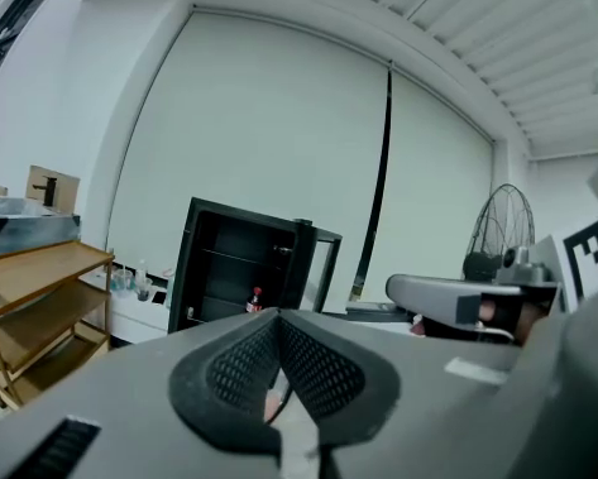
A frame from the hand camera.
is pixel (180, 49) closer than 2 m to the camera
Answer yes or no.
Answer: yes
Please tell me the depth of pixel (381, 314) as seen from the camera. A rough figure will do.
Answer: It's roughly 171 cm from the lens.
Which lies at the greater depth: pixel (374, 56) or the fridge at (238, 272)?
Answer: The more distant is pixel (374, 56).
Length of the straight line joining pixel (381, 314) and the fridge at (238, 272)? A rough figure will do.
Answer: About 145 cm.
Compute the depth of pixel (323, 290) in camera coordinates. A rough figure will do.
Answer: Pixel (323, 290) sits about 90 cm away.
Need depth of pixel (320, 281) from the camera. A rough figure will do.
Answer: It's about 90 cm away.
